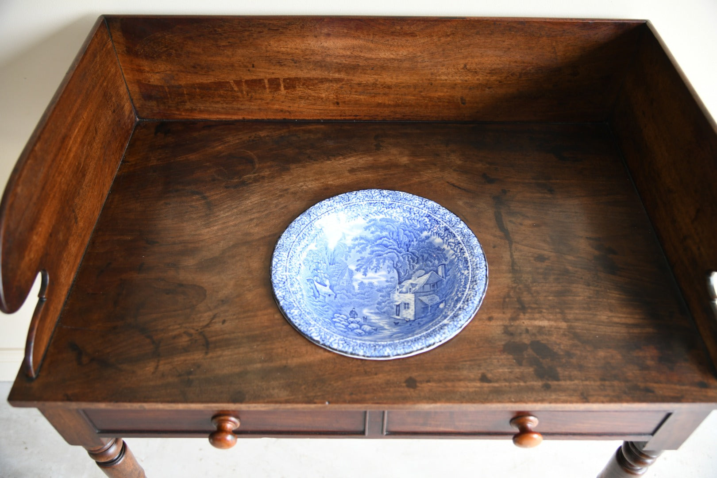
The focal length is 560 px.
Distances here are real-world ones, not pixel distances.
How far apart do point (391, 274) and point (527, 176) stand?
321mm

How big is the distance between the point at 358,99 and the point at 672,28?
62 cm

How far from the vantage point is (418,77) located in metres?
1.12

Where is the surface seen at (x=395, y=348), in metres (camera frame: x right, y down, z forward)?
(0.05, 0.16, 0.81)

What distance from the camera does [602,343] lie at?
2.71 feet

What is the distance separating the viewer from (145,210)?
102cm

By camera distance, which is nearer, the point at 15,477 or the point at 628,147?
the point at 628,147

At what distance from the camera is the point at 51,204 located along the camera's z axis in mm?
849

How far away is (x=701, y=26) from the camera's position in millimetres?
1081

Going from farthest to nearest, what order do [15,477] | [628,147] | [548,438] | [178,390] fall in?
[15,477], [628,147], [548,438], [178,390]

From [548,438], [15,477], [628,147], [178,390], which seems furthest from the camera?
[15,477]

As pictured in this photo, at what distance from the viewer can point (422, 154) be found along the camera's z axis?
3.63 ft

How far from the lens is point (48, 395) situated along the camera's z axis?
0.77 m

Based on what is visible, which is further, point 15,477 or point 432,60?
point 15,477

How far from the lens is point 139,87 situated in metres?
1.13

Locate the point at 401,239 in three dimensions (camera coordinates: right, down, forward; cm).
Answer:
(8, 0, 102)

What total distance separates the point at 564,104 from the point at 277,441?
1112 millimetres

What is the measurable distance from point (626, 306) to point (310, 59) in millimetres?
716

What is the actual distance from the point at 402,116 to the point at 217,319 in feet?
1.90

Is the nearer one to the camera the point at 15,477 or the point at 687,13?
the point at 687,13

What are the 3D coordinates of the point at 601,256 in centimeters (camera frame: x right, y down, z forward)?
(41, 3, 94)

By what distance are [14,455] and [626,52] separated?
1.77 metres

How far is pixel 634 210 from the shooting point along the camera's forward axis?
1.01 m
